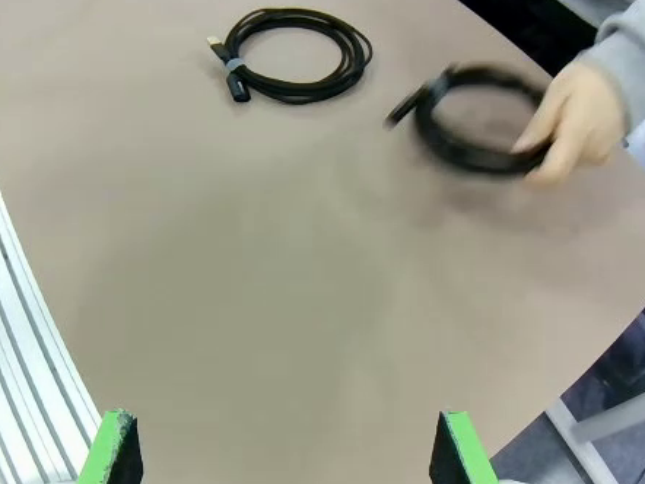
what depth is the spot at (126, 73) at About 52.4 cm
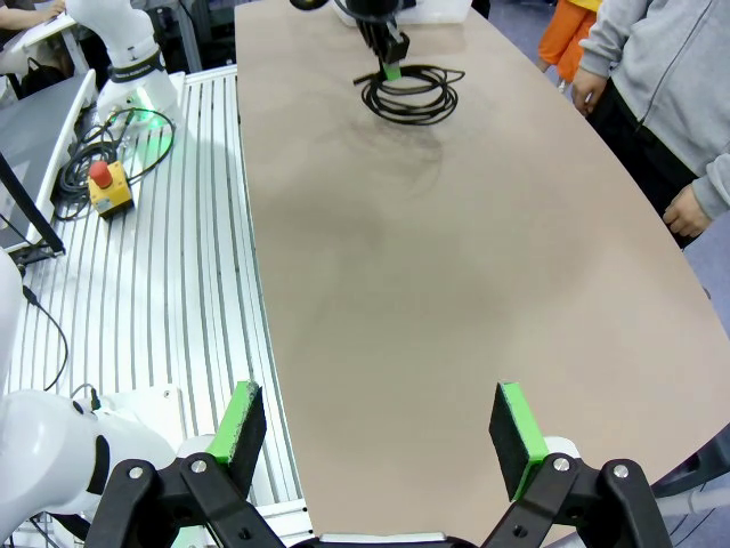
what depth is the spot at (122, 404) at About 49.0 cm
